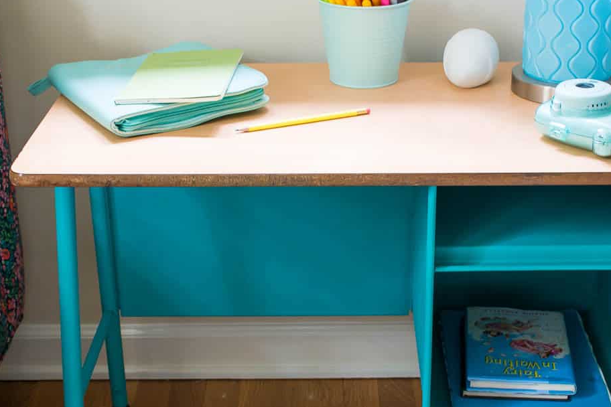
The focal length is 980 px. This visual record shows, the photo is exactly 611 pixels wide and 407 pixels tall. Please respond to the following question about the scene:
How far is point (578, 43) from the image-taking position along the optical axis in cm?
140

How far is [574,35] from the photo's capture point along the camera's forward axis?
1.40 meters

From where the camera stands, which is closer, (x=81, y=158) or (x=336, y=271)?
(x=81, y=158)

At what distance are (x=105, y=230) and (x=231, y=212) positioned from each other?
212 millimetres

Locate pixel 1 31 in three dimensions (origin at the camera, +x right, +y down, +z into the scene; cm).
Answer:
(-52, -29, 168)

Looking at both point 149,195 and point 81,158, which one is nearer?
point 81,158

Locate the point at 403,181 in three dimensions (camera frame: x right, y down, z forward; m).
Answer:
(0.12, -0.03, 1.19)

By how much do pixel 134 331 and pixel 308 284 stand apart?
15.6 inches

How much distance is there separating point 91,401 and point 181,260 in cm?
37

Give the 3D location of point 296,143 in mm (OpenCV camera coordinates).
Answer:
(-12, -79, 1292)

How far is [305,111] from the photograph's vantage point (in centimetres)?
140

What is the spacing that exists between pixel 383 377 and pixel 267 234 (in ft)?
1.41

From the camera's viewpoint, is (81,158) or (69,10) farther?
(69,10)

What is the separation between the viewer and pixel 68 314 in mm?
1396

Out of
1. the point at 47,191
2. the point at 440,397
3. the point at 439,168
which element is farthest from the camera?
the point at 47,191

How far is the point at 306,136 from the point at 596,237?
1.36ft

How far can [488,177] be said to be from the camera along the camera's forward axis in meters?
1.19

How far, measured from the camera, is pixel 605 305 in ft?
5.36

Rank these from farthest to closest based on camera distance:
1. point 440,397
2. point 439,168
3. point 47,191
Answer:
1. point 47,191
2. point 440,397
3. point 439,168

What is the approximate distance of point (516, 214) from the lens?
1382 millimetres

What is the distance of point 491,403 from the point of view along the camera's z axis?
4.82 ft

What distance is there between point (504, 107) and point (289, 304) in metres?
0.55

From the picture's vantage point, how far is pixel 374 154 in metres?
1.25
